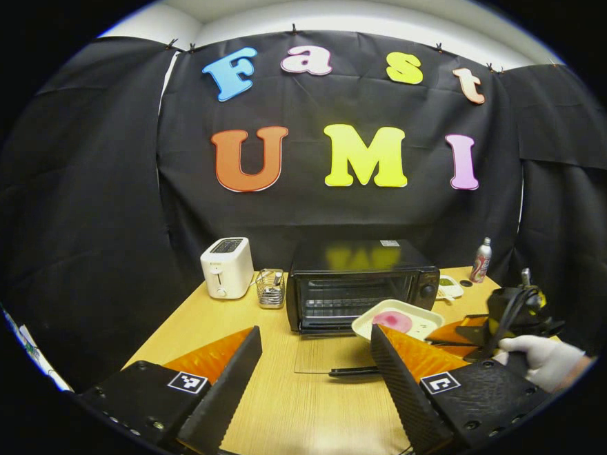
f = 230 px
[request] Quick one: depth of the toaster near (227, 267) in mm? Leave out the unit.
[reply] 571
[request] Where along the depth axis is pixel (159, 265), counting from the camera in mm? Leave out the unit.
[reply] 751
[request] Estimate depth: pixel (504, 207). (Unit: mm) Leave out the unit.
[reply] 711
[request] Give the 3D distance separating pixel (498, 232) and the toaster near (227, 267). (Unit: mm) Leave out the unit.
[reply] 1144
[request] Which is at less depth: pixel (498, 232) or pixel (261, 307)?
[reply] pixel (261, 307)
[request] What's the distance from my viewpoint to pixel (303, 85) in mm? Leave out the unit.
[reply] 719
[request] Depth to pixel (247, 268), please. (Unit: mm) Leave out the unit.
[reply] 681
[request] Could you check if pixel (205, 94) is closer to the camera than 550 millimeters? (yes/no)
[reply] No
